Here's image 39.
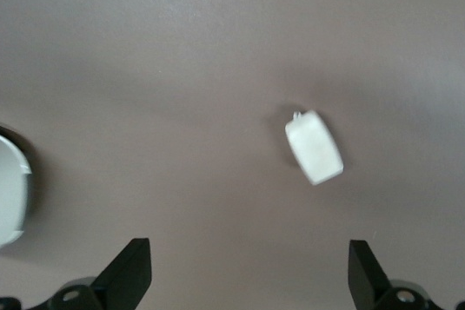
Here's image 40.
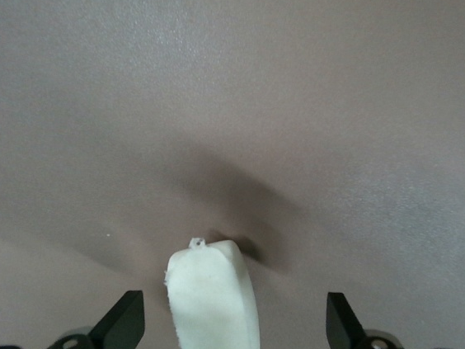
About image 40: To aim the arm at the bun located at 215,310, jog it 0.7 cm left and 1.1 cm up.
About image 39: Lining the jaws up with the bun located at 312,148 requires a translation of 4.9 cm right and 3.5 cm up.
